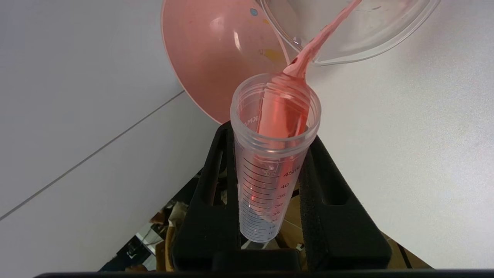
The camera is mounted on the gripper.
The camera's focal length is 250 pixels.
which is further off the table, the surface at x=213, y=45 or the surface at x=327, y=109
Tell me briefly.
Of the surface at x=213, y=45 and the surface at x=327, y=109, the surface at x=213, y=45 is higher.
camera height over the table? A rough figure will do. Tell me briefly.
The lens's height over the table is 23 centimeters.
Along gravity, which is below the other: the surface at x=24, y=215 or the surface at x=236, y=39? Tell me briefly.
The one that's lower is the surface at x=236, y=39.
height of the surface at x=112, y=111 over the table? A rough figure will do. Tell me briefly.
Relative to the table, the height of the surface at x=112, y=111 is 13 centimeters.
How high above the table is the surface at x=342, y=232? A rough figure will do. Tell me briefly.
The surface at x=342, y=232 is 19 centimeters above the table.
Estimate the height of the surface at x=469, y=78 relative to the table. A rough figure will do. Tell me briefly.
Relative to the table, the height of the surface at x=469, y=78 is 0 centimeters.
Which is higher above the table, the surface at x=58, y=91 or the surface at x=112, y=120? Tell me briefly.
Of the surface at x=58, y=91 and the surface at x=112, y=120, the surface at x=58, y=91 is higher.
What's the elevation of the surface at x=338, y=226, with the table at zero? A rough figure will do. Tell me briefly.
Relative to the table, the height of the surface at x=338, y=226 is 19 centimeters.
